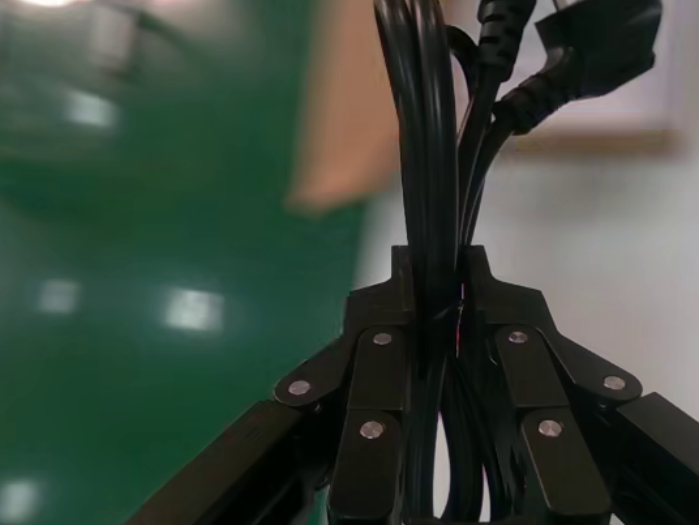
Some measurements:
- What's the camera depth reading for the spot at <434, 145>? (in centimetres) Round it. Reply in plain English.
- Looking through the camera, the spot at <434, 145> is about 14 cm away.
- How far is the spot at <490, 234> from where the picture was taken? (in centimetres) Round it. Reply in plain English.
- The spot at <490, 234> appears at a camera distance of 40 cm.
- Who's closer to the camera, the spot at <648, 217> or the spot at <321, 396>? Reply in plain English.
- Of the spot at <648, 217> and the spot at <321, 396>, the one in front from the camera's view is the spot at <321, 396>.
- For the log: distance between the spot at <648, 217> and the spot at <118, 107>? (in centimetres) Round it. Reply in plain English.
- The estimated distance from the spot at <118, 107> to the spot at <648, 217> is 155 cm.
- How far away from the viewer does the spot at <681, 238> sit? (in centimetres) Round it. Reply in plain English.
- The spot at <681, 238> appears at a camera distance of 34 cm.
- Give me the depth of the spot at <118, 107>. (in centimetres) Round it. Reply in plain English.
- In this image, the depth of the spot at <118, 107> is roughly 161 cm.
